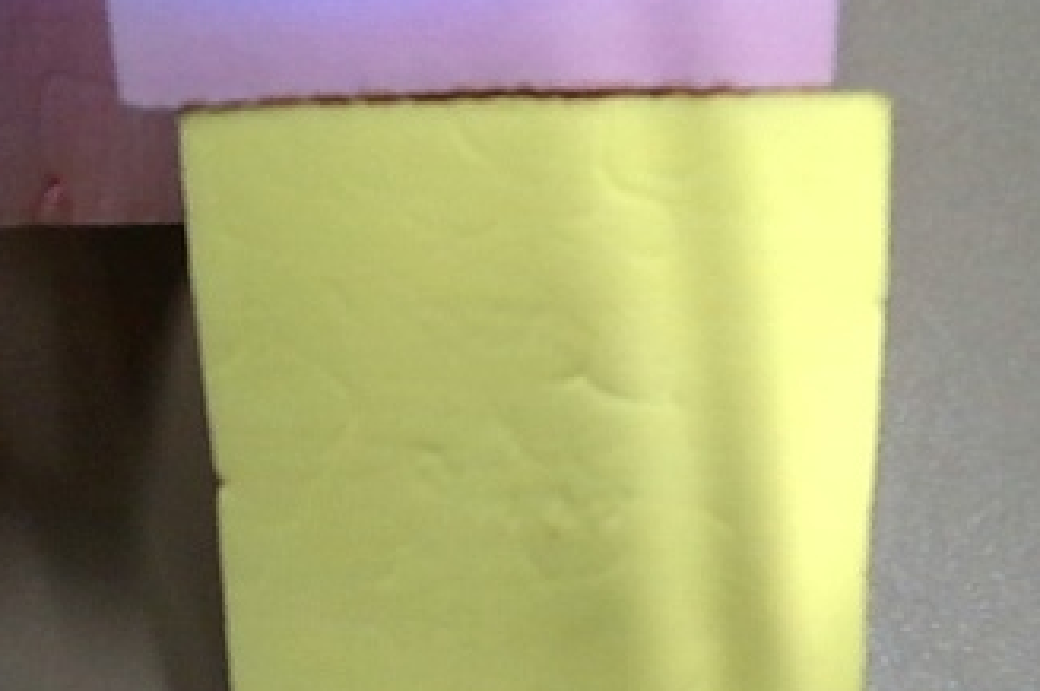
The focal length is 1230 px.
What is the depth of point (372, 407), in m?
0.107
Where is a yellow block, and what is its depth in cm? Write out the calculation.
Position in the image: (543, 350)
Endpoints: (214, 445), (873, 445)
Span in the image = 873 - 214 = 659 px
True span ≈ 5.8 cm
Distance = focal length · true span / span in the image = 1230 · 5.8 / 659 = 10.8 cm
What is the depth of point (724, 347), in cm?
10.4
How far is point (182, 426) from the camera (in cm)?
16.9
